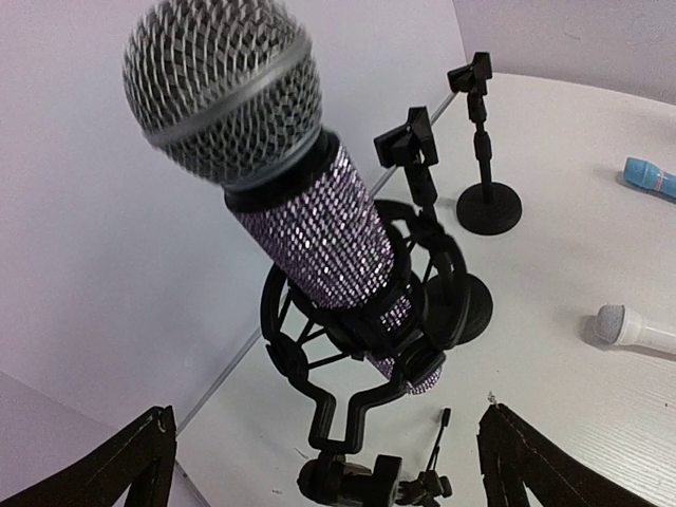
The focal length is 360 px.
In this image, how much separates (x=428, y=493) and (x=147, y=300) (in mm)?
403

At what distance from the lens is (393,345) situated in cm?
14.3

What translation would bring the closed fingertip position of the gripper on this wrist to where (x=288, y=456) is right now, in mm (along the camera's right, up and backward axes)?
(-51, -223, -325)

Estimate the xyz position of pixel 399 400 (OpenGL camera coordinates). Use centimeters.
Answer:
(8.9, -19.1, -41.6)

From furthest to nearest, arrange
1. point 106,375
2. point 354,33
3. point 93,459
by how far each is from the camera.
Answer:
point 354,33
point 106,375
point 93,459

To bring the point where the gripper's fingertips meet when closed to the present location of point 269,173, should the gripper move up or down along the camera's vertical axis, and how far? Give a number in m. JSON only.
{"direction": "up", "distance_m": 0.072}

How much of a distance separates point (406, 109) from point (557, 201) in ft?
1.237

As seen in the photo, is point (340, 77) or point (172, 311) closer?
point (172, 311)

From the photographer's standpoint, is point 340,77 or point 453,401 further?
point 340,77

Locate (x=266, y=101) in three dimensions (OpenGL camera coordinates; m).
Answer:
(-0.013, 0.032, -0.074)

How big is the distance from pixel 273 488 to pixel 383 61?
741mm

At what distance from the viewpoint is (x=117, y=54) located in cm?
31.5

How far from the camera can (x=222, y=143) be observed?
0.076 metres

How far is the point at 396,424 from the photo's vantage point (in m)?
0.398

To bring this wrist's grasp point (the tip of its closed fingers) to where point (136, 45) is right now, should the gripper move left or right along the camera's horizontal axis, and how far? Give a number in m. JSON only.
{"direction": "left", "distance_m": 0.043}

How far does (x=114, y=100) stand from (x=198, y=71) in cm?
36.5

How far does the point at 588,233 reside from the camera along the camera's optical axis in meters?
0.442

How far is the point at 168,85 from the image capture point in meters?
0.066

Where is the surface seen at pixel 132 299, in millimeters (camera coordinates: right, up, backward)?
(-255, -68, -420)

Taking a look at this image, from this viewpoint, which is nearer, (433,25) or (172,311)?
(172,311)

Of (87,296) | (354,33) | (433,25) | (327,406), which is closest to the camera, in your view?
(327,406)

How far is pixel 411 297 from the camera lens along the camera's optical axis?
14.3cm

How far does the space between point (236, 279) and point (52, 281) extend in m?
0.273

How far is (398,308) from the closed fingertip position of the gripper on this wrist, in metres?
0.063

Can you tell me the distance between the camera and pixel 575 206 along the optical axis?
48.0cm

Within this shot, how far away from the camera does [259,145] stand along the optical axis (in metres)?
0.080

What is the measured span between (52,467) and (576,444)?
556 mm
